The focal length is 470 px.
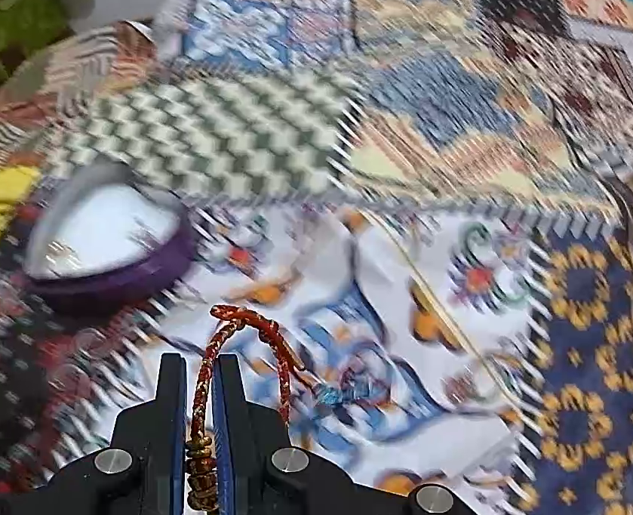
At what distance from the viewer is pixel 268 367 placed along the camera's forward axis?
0.21m

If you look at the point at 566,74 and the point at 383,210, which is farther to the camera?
the point at 566,74

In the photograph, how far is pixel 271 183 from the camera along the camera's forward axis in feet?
0.91

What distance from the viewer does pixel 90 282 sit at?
22.5 centimetres

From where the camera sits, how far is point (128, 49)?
872 millimetres

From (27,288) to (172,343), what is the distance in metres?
0.13

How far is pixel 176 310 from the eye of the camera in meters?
0.24

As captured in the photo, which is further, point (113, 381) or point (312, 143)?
point (312, 143)

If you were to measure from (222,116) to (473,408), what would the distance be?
25.1 centimetres

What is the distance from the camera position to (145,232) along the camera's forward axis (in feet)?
0.83

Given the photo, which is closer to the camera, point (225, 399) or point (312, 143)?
point (225, 399)

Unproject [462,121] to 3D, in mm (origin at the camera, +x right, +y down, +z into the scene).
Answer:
(103, -89, 299)

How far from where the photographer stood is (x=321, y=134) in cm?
27.3

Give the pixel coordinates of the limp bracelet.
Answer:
(243, 353)

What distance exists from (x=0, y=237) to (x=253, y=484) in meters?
0.31

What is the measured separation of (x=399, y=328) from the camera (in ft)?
0.73

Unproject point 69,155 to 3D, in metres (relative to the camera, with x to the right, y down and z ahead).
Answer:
(-0.191, -0.082, 0.323)

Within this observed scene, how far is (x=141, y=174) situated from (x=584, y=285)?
0.29 metres
